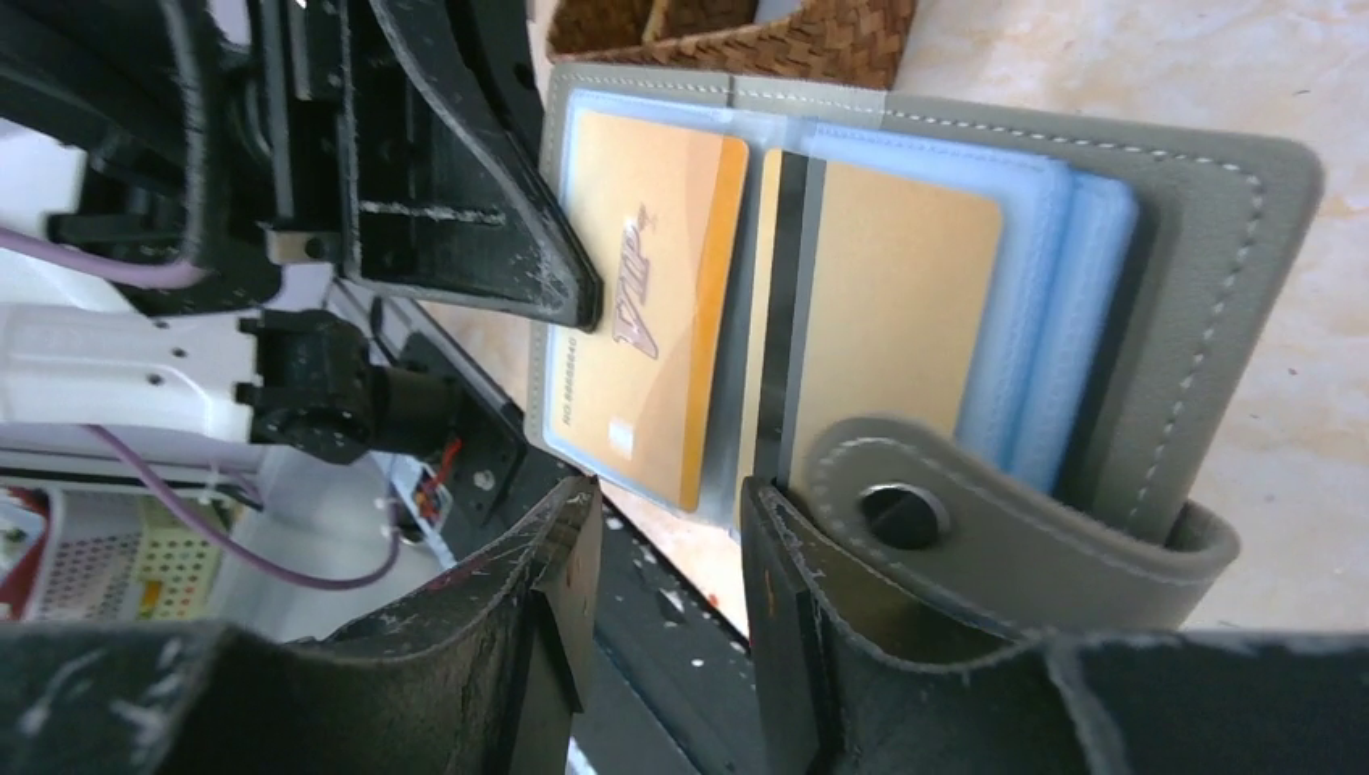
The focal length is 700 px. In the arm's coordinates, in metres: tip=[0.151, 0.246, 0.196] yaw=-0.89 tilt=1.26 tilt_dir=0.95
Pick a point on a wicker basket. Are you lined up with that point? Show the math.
Wicker basket: at (838, 41)
Going straight down, the gripper lands at: (701, 495)
Error right in the picture: about -0.008 m (measured in the arm's xy plane; from this camera angle, the point appears right of the landing spot)
Error up in the picture: about 0.215 m
Picture right, in the arm's axes = (cos(yaw), sin(yaw)) = (cos(-0.89), sin(-0.89)) = (0.629, -0.777)
Picture up, in the arm's axes = (-sin(yaw), cos(yaw)) = (0.777, 0.629)
Move = error right * picture right + error up * picture up = -0.008 * (0.629, -0.777) + 0.215 * (0.777, 0.629) = (0.162, 0.141) m
New position = tip + move = (0.151, 0.246) + (0.162, 0.141) = (0.313, 0.387) m
Length of the move = sqrt(0.162^2 + 0.141^2) = 0.215 m
Lined up (within 0.02 m)? 0.215 >= 0.02, so no
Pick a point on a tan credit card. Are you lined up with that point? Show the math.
Tan credit card: at (657, 176)
Going straight down, the gripper lands at: (701, 495)
Error right in the picture: about 0.010 m (measured in the arm's xy plane; from this camera angle, the point appears left of the landing spot)
Error up in the picture: about 0.064 m
Picture right, in the arm's axes = (cos(yaw), sin(yaw)) = (cos(-0.89), sin(-0.89)) = (0.629, -0.777)
Picture up, in the arm's axes = (-sin(yaw), cos(yaw)) = (0.777, 0.629)
Move = error right * picture right + error up * picture up = 0.010 * (0.629, -0.777) + 0.064 * (0.777, 0.629) = (0.056, 0.032) m
New position = tip + move = (0.151, 0.246) + (0.056, 0.032) = (0.207, 0.278) m
Length of the move = sqrt(0.056^2 + 0.032^2) = 0.064 m
Lined up (within 0.02 m)? 0.064 >= 0.02, so no
